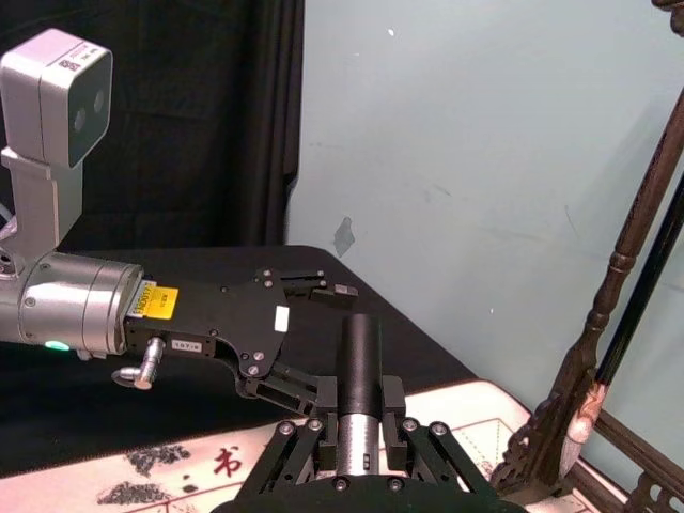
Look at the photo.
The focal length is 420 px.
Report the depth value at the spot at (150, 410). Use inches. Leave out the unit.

14.1

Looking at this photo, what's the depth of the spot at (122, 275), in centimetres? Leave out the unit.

25.8

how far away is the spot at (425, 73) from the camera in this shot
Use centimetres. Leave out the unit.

54.5

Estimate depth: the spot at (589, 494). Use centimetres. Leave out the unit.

27.4

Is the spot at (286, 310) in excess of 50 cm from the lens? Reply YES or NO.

NO.

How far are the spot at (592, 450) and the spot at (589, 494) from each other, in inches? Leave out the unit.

4.4

